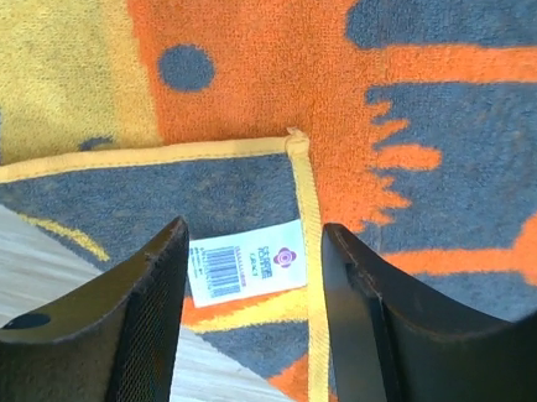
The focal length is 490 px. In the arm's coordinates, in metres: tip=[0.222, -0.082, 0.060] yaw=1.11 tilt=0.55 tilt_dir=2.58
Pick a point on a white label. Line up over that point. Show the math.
White label: at (259, 261)
Where the gripper would land: (252, 181)
Error right in the picture ~ 0.003 m
Error up in the picture ~ -0.038 m
Picture right, in the arm's axes = (cos(yaw), sin(yaw)) = (cos(1.11), sin(1.11)) = (0.445, 0.896)
Picture up, in the arm's axes = (-sin(yaw), cos(yaw)) = (-0.896, 0.445)
Move = error right * picture right + error up * picture up = 0.003 * (0.445, 0.896) + (-0.038) * (-0.896, 0.445) = (0.035, -0.014) m
Goal = tip + move = (0.222, -0.082) + (0.035, -0.014) = (0.257, -0.096) m
Length of the move = sqrt(0.035**2 + (-0.014)**2) = 0.038 m
Lined up before the move (within 0.02 m)? 0.038 >= 0.02, so no
